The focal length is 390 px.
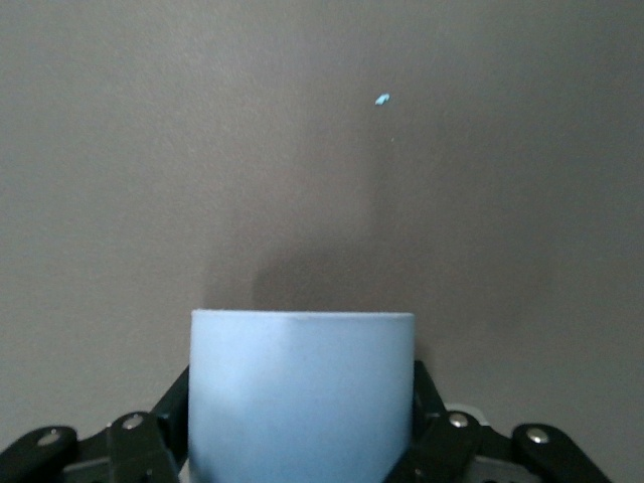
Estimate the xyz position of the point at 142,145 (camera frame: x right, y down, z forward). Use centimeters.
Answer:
(-8.8, -4.7, 18.6)

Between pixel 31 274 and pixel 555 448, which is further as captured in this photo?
pixel 31 274

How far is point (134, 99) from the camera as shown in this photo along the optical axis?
0.19 metres

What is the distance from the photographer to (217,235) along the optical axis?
0.18 m

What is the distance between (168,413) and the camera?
0.12 m

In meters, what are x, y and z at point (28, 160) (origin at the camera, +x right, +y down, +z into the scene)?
(-0.143, -0.040, 0.185)

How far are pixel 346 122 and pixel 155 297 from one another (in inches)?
4.77

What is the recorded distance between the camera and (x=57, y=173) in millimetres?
185

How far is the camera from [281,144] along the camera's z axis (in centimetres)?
18.6

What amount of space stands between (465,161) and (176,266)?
144mm

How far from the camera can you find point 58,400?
17.1 centimetres

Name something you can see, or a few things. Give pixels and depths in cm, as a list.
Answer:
- cup (301,398): 9.8 cm

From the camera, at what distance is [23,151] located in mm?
186

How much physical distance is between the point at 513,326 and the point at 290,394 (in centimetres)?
12.2

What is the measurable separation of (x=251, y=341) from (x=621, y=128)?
7.94 inches

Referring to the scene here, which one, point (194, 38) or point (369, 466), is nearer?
point (369, 466)

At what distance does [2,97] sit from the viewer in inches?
7.45

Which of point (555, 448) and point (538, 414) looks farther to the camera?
point (538, 414)
